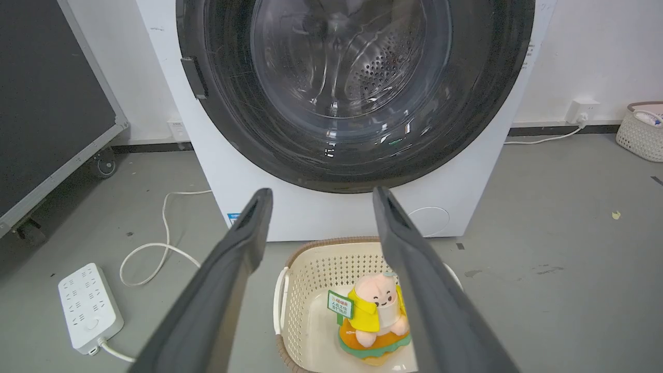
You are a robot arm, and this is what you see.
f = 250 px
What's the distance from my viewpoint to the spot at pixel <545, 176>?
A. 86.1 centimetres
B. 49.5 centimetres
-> A.
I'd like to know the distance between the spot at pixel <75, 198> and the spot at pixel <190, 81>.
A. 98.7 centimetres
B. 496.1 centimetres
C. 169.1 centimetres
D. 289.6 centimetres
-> A.
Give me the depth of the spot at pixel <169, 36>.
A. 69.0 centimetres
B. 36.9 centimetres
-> B.
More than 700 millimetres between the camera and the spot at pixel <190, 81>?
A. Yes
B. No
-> B.
